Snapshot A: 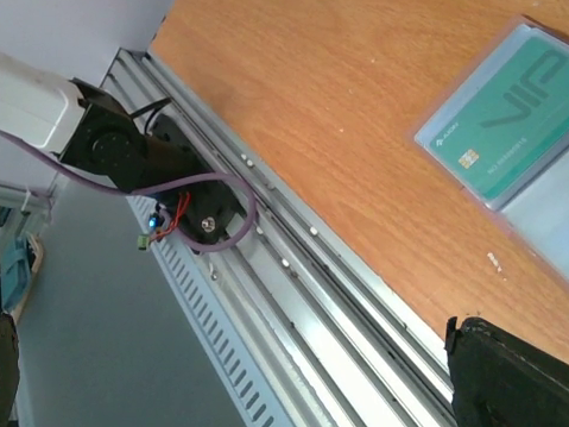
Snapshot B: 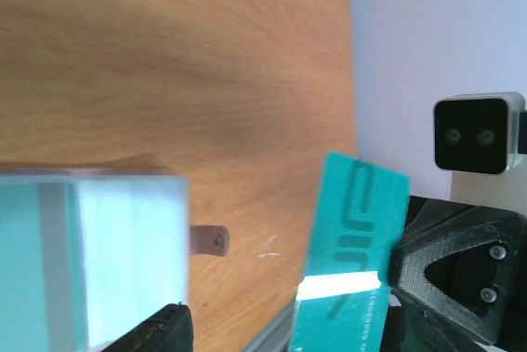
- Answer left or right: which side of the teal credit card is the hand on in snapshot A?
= left
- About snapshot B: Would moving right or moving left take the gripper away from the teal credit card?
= left
